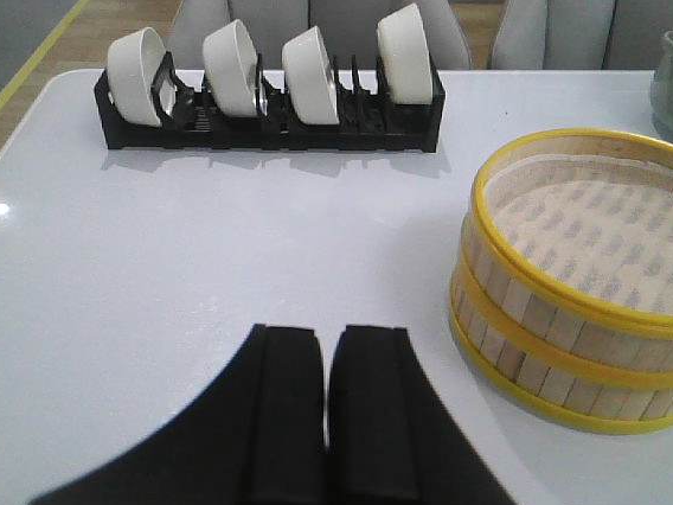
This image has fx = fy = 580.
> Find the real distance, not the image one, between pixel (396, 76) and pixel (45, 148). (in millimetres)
Approximately 424 millimetres.
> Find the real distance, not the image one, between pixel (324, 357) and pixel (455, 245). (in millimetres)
Approximately 193 millimetres.
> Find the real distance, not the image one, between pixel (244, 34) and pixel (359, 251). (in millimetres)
Approximately 329 millimetres.
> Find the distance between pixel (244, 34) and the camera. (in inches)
Approximately 28.0 inches.
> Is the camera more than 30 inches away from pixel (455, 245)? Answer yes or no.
No.
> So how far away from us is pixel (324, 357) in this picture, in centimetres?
Approximately 48.4 centimetres.
